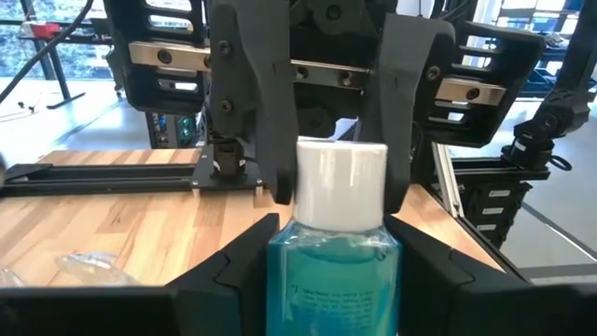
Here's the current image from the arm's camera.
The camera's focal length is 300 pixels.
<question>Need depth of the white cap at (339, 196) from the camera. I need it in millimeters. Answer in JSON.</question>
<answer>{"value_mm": 73}</answer>
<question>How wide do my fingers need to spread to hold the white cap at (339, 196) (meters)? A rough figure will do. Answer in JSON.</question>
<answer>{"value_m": 0.02}</answer>
